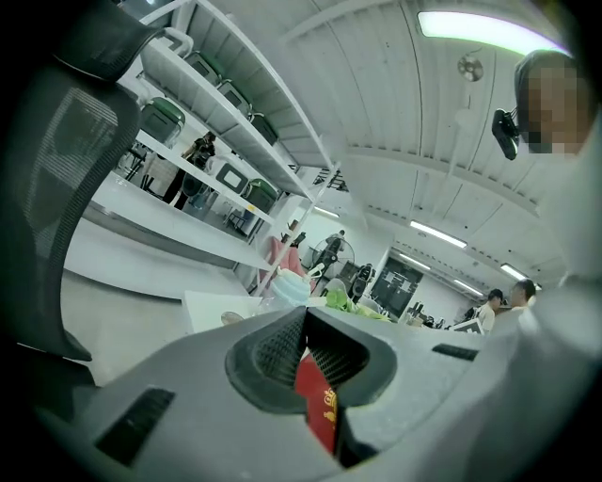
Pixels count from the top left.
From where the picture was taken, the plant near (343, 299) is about 1 foot away.
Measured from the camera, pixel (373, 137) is 6 feet away.
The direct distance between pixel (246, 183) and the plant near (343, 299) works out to 3 feet.
